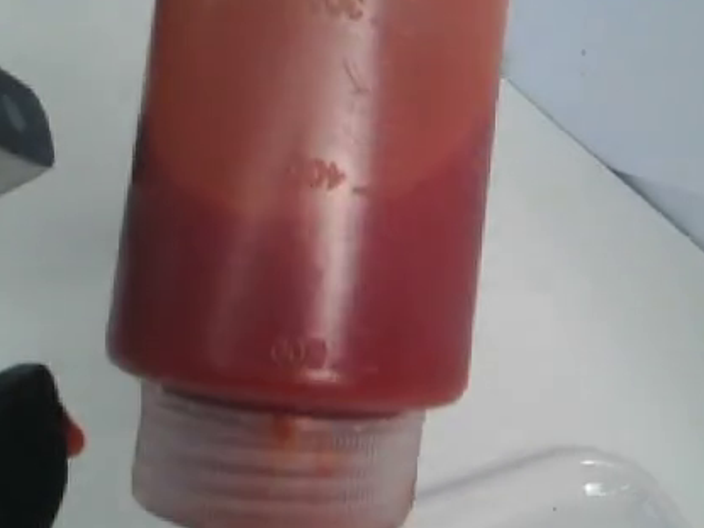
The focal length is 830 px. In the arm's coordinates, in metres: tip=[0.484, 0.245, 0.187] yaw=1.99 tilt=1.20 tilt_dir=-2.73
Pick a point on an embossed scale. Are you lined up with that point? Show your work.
Embossed scale: pixel (314, 174)
Going straight down, the gripper lands at: (400, 467)
Offset right in the image ≈ -0.014 m
Offset up in the image ≈ 0.023 m
Image right, in the arm's axes = (cos(yaw), sin(yaw)) = (cos(1.99), sin(1.99)) = (-0.407, 0.913)
Image up, in the arm's axes = (-sin(yaw), cos(yaw)) = (-0.913, -0.407)
Move = offset right · image right + offset up · image up = -0.014 · (-0.407, 0.913) + 0.023 · (-0.913, -0.407) = (-0.015, -0.022) m
New position = tip + move = (0.484, 0.245) + (-0.015, -0.022) = (0.469, 0.223) m
Length of the move = √((-0.015)² + (-0.022)²) = 0.027 m
Lined up (within 0.02 m)? 0.027 ≥ 0.02, so no
